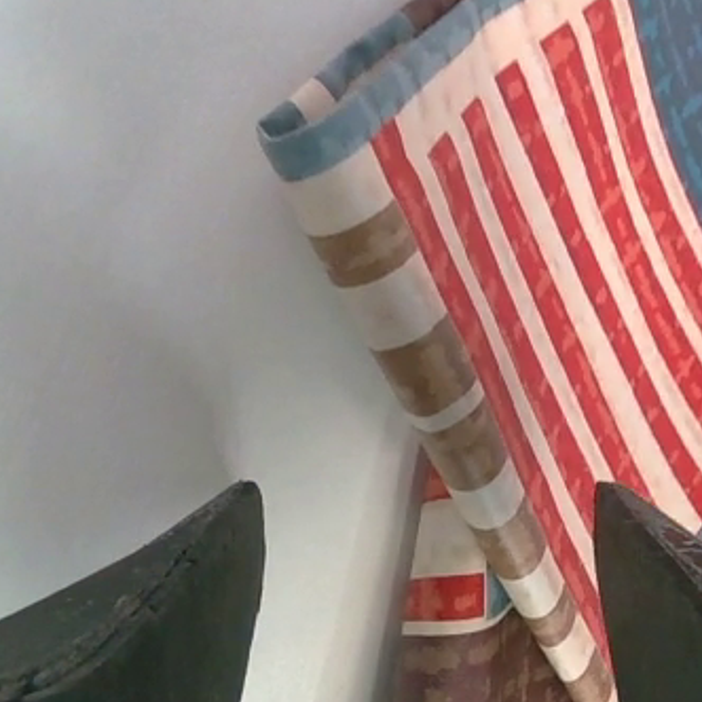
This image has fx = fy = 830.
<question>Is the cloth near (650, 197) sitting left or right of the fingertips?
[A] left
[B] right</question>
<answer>[B]</answer>
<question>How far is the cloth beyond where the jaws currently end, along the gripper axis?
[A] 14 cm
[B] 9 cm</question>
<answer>[B]</answer>
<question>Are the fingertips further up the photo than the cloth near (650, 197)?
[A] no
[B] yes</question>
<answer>[A]</answer>
